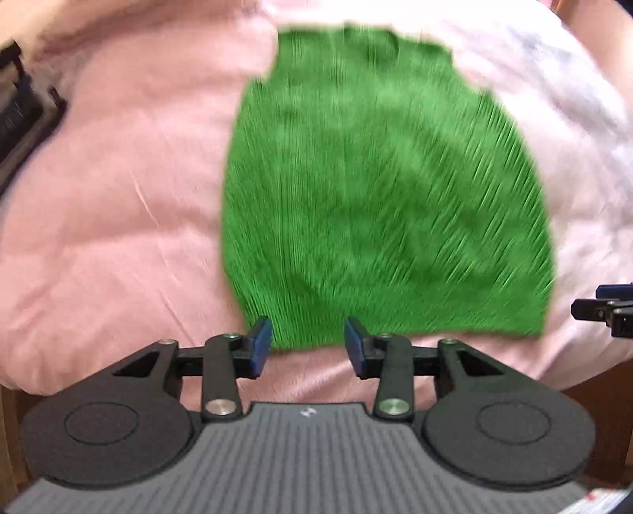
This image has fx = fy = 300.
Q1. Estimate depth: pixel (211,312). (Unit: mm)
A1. I'd say 252 millimetres.

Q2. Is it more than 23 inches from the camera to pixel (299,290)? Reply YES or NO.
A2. NO

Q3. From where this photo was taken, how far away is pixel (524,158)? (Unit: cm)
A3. Approximately 31.9 centimetres.

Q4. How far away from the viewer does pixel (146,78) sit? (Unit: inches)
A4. It's about 16.4 inches away.

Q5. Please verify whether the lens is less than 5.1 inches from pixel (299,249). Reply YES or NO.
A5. NO

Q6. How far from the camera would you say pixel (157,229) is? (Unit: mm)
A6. About 289 millimetres.

